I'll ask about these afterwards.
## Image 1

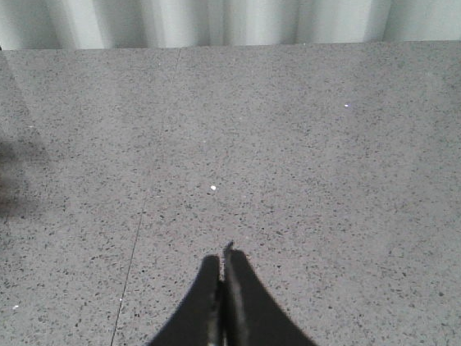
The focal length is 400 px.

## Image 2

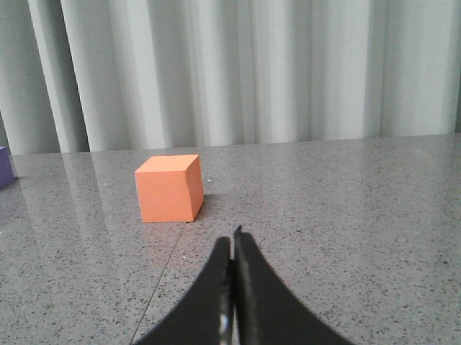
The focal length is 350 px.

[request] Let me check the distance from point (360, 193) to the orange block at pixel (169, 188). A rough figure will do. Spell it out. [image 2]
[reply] two hundred thirty-two millimetres
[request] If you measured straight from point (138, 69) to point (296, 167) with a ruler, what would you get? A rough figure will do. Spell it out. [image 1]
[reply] two hundred eighty-seven millimetres
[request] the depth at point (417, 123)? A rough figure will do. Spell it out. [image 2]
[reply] six hundred ninety millimetres
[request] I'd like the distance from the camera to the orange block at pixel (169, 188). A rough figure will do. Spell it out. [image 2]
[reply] three hundred ninety-one millimetres
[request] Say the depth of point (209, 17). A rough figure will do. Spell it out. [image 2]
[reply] six hundred nineteen millimetres
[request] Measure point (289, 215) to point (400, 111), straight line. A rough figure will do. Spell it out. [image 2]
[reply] four hundred thirty-two millimetres
